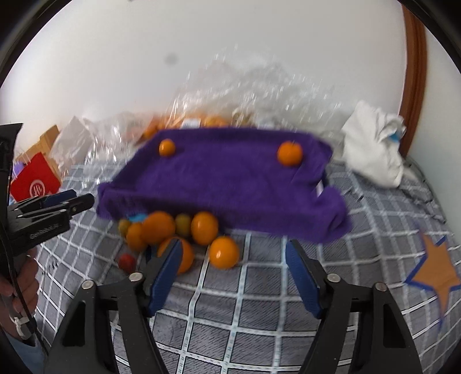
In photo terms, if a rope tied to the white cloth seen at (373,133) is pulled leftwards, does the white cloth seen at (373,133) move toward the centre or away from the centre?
toward the centre
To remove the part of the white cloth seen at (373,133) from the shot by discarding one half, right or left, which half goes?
right
